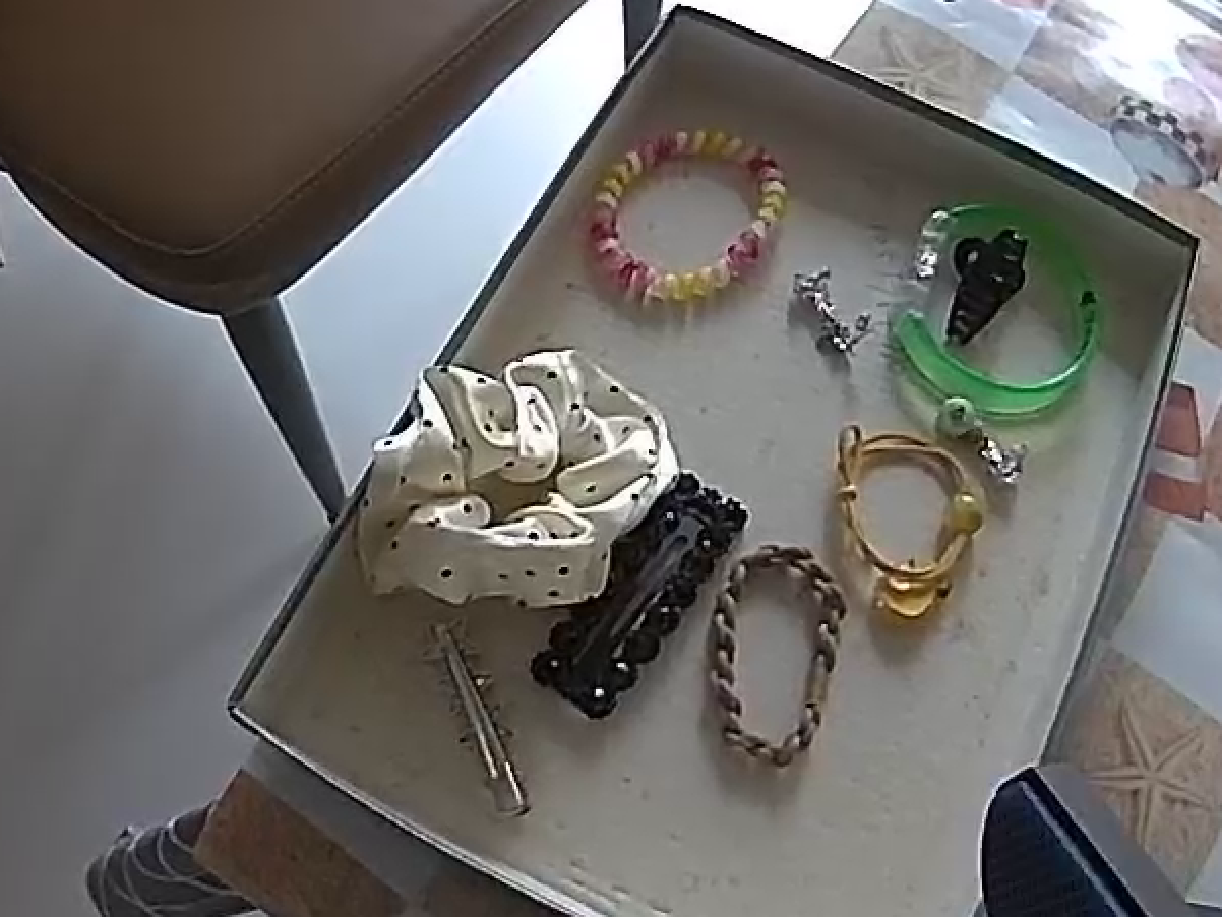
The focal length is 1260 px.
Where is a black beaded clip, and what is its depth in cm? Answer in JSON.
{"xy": [613, 637], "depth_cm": 35.6}
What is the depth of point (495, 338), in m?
0.395
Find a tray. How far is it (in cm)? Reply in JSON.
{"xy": [826, 885], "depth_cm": 32.8}
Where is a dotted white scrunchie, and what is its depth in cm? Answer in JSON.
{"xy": [556, 425], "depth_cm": 36.8}
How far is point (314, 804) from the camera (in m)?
0.351
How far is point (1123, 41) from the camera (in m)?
0.460
